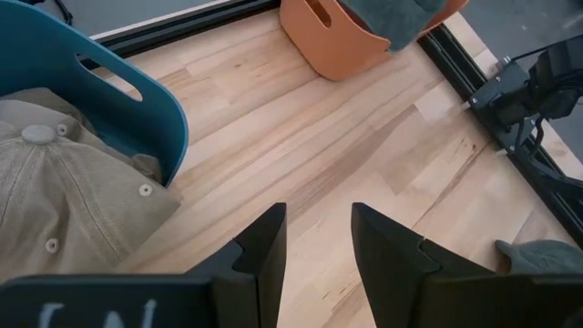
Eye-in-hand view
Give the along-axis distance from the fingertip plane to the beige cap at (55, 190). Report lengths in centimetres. 7.1
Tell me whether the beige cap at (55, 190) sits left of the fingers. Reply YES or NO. YES
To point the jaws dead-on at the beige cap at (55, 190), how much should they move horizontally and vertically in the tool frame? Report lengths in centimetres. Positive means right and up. (-16.1, -2.2)
